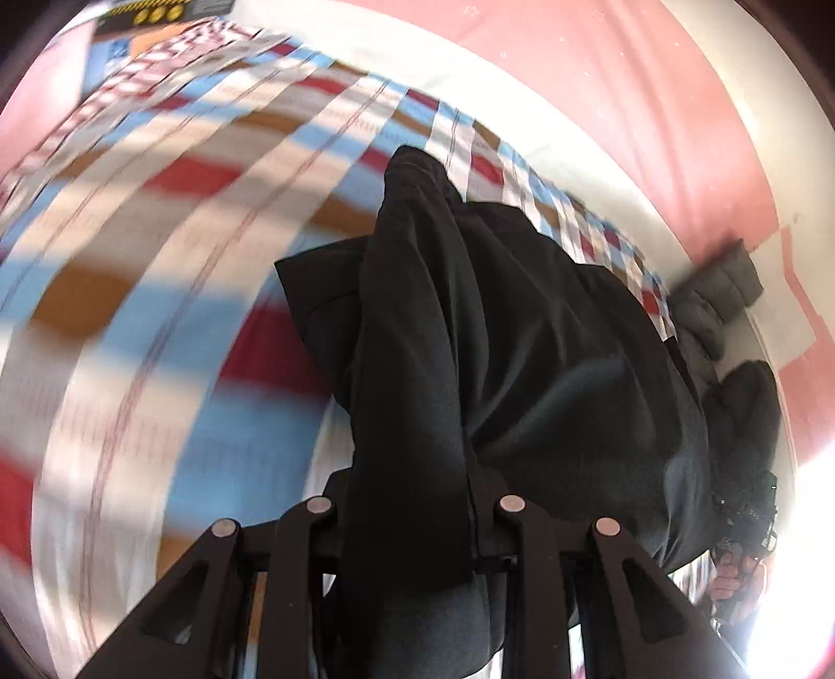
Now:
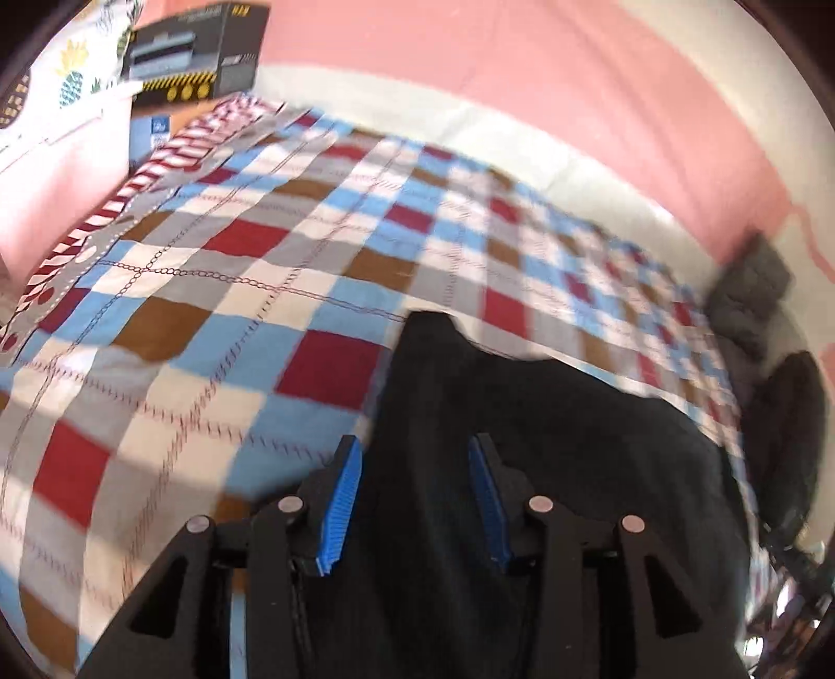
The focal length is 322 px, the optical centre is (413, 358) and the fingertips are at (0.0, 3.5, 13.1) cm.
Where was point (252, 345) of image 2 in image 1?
[191, 317]
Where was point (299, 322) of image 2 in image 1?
[248, 285]
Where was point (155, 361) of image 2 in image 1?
[76, 344]
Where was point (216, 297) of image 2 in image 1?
[149, 253]
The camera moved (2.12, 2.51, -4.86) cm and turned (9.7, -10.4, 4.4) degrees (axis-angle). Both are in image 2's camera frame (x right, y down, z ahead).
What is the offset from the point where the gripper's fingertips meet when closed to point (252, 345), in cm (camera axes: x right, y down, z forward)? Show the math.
Same point in image 1: (191, 317)
Lens distortion: noticeable, but triangulation still works here
Without the rotation = (191, 317) rotated by (-9.7, 10.4, -4.4) degrees = (269, 386)
Disparity in y = 386 - 345 = 41 px
Pixels from centre = 386 - 358 = 28 px
Depth = (focal length · move down - pixels from centre · move ahead) / disparity = (322 · 2.51 - 28 · (-4.86)) / 41 = (808.22 - (-136.08)) / 41 = 944.3 / 41 = 23.0 cm
Right of the camera ≈ -12.6 cm
Down from the camera ≈ -1.0 cm
Offset = (right, down, depth) - fingertips = (-12.6, -1.0, 23.0) - (0.0, 3.5, 13.1) = (-12.6, -4.5, 9.9) cm
Between the fingers? no
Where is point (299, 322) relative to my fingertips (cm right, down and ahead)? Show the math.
Same point in image 1: (248, 285)
Lens distortion: too large to triangulate
Estimated depth ≈ 26.3 cm
Right of the camera ≈ -9.8 cm
Down from the camera ≈ -3.1 cm
Offset = (right, down, depth) - fingertips = (-9.8, -3.1, 26.3) - (0.0, 3.5, 13.1) = (-9.8, -6.6, 13.2) cm
Between the fingers? no
